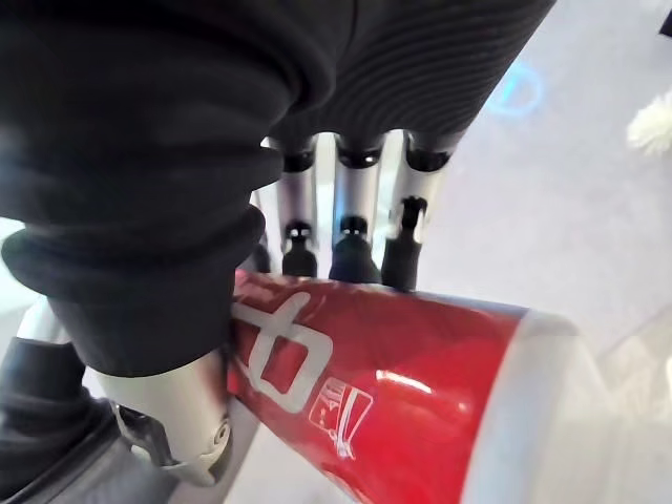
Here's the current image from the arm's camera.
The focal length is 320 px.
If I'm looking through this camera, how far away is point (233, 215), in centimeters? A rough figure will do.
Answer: Somewhere near 6 cm.
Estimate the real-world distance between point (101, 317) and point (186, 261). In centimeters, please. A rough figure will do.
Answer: Estimated: 2 cm.
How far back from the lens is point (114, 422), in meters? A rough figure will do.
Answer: Approximately 0.14 m.
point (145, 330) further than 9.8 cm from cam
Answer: No.
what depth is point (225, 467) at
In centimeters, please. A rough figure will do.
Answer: About 10 cm from the camera.
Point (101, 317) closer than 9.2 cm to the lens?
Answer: Yes.
